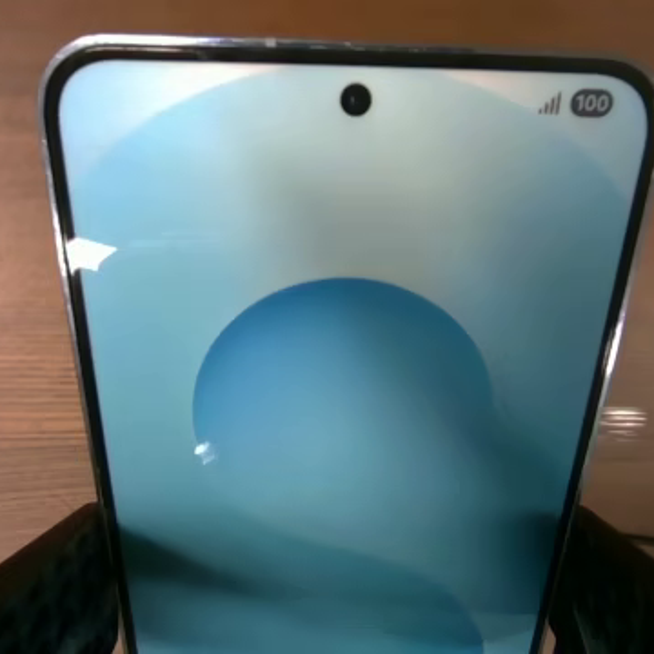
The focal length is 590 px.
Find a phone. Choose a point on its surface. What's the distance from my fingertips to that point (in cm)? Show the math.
Where the fingertips would meet: at (331, 536), depth ≈ 9.5 cm
Phone: at (349, 209), depth ≈ 7.2 cm
Ahead = object depth - fingertip depth = 7.2 - 9.5 = -2.3 cm
Right of the fingertips ≈ 0.2 cm
Down from the fingertips ≈ -4.8 cm
Distance = sqrt(ahead^2 + right^2 + down^2) = sqrt((-2.3)^2 + 0.2^2 + (-4.8)^2) = 5.3 cm
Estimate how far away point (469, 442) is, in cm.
8.4
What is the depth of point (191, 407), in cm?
8.1
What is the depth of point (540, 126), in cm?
6.9
